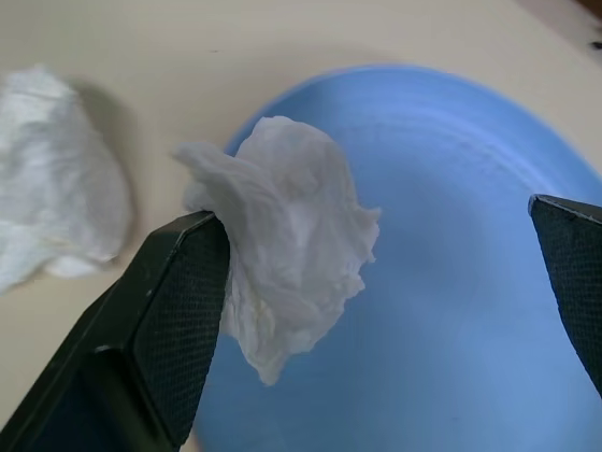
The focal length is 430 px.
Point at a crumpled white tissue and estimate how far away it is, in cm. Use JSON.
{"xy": [284, 226], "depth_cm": 9.4}
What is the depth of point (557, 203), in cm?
9.2
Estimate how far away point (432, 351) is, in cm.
15.2
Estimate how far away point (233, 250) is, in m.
0.09
